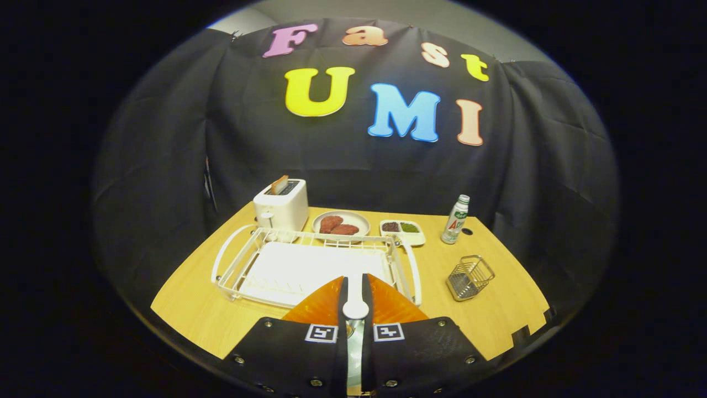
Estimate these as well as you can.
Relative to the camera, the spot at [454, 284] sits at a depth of 354 mm.
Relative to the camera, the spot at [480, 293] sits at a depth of 336 mm.
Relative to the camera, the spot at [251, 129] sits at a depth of 679 mm.
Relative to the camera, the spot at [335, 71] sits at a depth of 615 mm.
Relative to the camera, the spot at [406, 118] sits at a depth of 747 mm.
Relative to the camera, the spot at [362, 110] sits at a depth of 718 mm.
